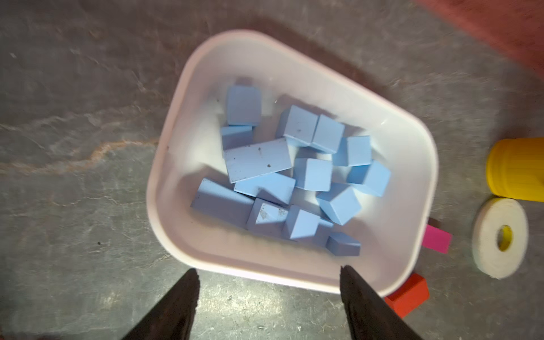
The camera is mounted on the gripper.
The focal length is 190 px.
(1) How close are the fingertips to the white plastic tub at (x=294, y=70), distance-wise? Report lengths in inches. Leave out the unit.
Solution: 5.7
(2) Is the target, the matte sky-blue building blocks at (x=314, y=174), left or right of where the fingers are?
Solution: right
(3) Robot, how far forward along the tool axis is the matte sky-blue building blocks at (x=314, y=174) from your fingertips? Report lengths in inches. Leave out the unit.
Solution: 4.2
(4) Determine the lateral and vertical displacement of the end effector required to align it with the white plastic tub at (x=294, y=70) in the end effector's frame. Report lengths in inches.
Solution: right by 0.8, up by 3.3
